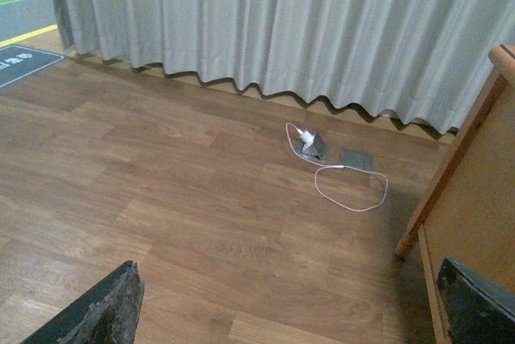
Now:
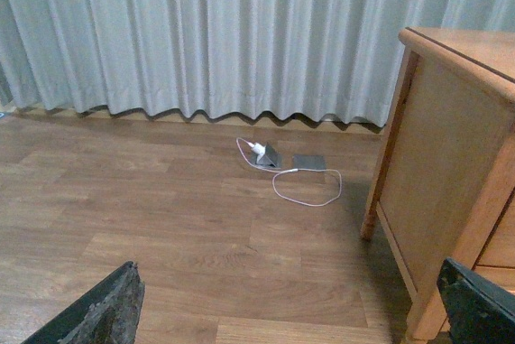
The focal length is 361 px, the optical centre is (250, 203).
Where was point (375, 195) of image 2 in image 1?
[421, 217]
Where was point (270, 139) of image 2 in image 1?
[320, 127]
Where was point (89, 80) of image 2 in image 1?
[149, 36]
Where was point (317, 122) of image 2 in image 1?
[373, 117]
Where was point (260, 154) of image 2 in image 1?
[307, 143]
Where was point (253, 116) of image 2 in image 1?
[308, 100]
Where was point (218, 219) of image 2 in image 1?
[253, 207]
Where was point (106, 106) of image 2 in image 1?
[162, 65]
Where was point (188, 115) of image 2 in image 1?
[241, 87]
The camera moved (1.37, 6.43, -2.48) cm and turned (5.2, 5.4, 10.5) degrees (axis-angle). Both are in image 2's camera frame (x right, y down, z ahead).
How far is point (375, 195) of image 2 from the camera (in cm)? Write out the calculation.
In image 1: (421, 217)
Lens distortion: small
Corrected for the turn = (421, 217) rotated by (-5.2, -5.4, -10.5) degrees = (384, 221)
Disparity in y = 221 - 195 = 26 px
Pixels from centre = 221 - 203 = 18 px
Depth = (focal length * move down - pixels from centre * move ahead) / disparity = (361 * 6.43 - 18 * (-2.48)) / 26 = (2321.23 - (-44.64)) / 26 = 2365.87 / 26 = 91.0 cm
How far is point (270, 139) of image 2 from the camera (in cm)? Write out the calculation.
In image 1: (320, 127)
Lens distortion: small
Corrected for the turn = (320, 127) rotated by (-5.2, -5.4, -10.5) degrees = (273, 153)
Disparity in y = 153 - 139 = 14 px
Pixels from centre = 153 - 203 = -50 px
Depth = (focal length * move down - pixels from centre * move ahead) / disparity = (361 * 6.43 - (-50) * (-2.48)) / 14 = (2321.23 - 124) / 14 = 2197.23 / 14 = 156.9 cm
